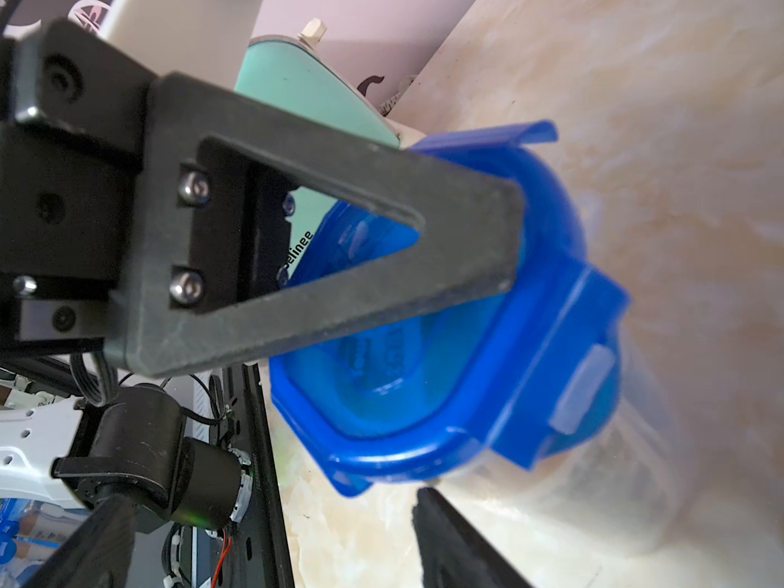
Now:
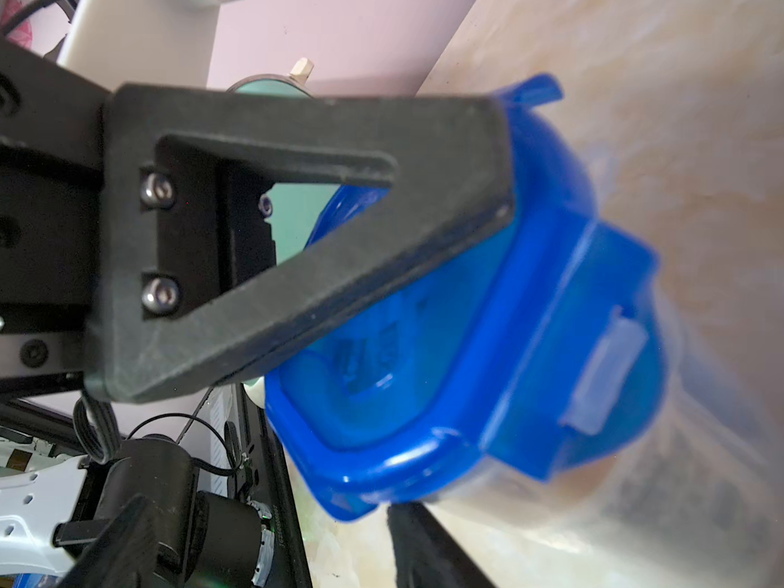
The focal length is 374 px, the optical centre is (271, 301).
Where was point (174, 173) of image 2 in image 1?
[210, 171]
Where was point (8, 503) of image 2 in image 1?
[5, 436]
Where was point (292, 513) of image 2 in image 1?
[269, 462]
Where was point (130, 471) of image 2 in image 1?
[125, 415]
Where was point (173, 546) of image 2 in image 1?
[162, 484]
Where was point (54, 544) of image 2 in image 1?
[53, 475]
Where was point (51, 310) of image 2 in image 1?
[86, 281]
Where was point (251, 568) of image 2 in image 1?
[230, 506]
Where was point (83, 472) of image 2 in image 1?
[78, 413]
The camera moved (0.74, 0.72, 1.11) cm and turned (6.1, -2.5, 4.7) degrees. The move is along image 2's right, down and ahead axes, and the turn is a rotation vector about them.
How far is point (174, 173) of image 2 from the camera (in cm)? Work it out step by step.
In image 1: (210, 171)
Lens distortion: small, but non-square pixels can throw off triangulation
Depth by eye ~ 8.3 cm
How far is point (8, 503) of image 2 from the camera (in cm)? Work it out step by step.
In image 1: (5, 436)
Lens distortion: small, but non-square pixels can throw off triangulation
Depth by eye ~ 26.4 cm
